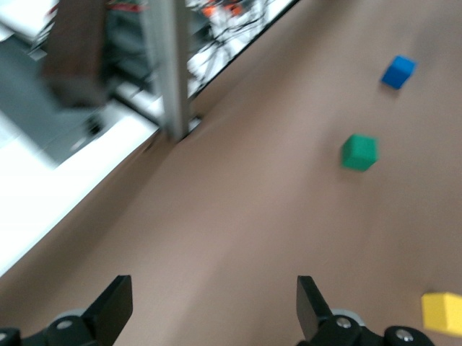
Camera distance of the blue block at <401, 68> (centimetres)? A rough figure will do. 65 centimetres from the camera.
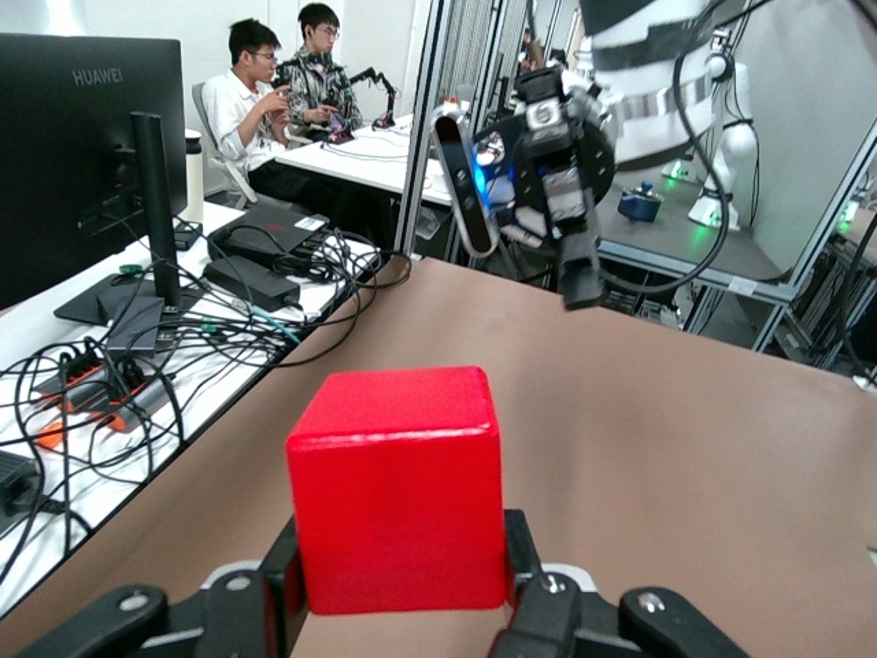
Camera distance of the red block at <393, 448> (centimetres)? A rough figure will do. 12 centimetres from the camera.
